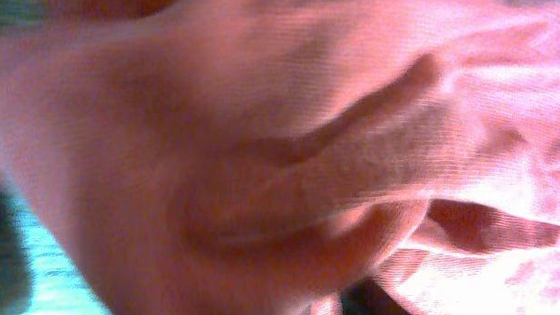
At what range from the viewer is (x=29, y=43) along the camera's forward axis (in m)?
0.063

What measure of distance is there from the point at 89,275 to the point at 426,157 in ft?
0.324

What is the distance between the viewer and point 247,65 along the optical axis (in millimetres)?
73

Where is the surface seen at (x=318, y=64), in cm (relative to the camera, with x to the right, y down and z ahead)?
(1.0, -2.4, 7.6)

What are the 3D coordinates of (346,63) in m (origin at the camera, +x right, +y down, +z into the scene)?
(0.017, -0.024, 0.077)

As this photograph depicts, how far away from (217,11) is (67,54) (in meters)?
0.034

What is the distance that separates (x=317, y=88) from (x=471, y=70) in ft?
0.162

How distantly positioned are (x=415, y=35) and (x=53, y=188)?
0.100 meters

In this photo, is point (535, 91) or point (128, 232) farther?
point (535, 91)

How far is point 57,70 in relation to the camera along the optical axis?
6.3 cm

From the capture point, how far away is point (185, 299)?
68 mm

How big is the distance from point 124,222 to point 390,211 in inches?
2.82

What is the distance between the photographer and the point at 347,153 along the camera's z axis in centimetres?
8.3

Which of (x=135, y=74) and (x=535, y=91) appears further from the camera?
(x=535, y=91)

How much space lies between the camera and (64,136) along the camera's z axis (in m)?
0.066

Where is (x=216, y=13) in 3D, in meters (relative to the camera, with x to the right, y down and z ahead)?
(-0.014, -0.033, 0.067)

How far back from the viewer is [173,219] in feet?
0.250

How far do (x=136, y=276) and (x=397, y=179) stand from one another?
0.075 metres

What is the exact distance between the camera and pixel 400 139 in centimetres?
8.5

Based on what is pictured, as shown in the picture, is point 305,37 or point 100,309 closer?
point 305,37

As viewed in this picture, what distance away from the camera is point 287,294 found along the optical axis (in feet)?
0.256
